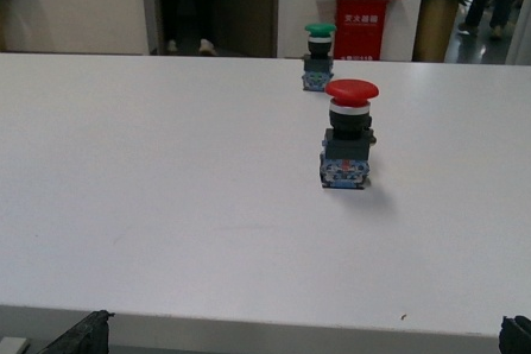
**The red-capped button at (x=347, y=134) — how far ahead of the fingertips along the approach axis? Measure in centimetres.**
24.3

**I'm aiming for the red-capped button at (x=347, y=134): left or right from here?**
right

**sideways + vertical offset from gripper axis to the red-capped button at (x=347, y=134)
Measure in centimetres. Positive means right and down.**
(5.3, 4.4)

